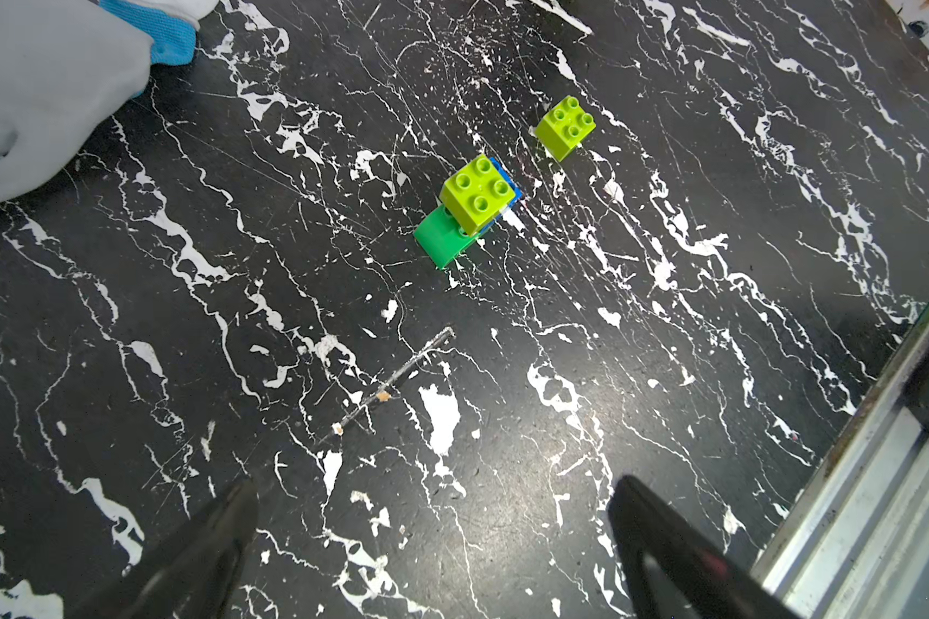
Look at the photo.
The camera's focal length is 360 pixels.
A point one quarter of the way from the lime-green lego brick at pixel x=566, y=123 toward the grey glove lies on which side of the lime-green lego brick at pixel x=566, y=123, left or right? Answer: left
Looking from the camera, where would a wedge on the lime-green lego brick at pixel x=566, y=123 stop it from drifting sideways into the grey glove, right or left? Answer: left
